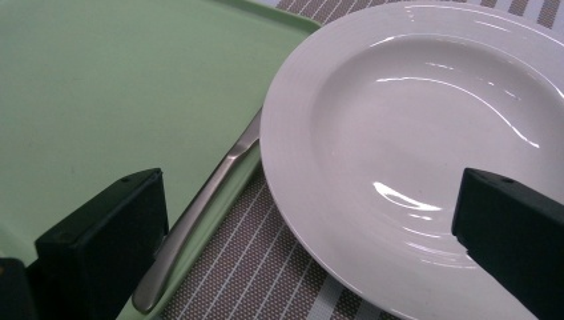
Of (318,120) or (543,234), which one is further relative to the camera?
(318,120)

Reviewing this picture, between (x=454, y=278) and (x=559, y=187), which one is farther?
(x=559, y=187)

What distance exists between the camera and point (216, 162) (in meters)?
0.208

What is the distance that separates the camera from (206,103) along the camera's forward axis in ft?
0.761

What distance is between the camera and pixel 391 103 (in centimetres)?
20.6

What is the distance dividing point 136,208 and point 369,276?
4.41 inches

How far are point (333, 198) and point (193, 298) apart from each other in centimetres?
10.0

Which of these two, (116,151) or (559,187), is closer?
(559,187)

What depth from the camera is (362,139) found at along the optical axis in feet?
0.643

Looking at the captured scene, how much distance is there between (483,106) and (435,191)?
76mm

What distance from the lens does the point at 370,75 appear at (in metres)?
0.210

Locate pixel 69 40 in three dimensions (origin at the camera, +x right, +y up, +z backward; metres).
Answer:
(-0.207, 0.116, -0.281)

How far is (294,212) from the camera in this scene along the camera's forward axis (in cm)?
15.5

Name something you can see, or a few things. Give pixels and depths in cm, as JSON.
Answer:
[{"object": "plate", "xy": [426, 134], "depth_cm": 19.5}]

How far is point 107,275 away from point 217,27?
0.255 m

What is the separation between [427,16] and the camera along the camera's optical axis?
8.24 inches

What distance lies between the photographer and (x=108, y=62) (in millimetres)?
263

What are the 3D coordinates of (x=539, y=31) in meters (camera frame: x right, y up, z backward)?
(0.176, 0.087, -0.196)
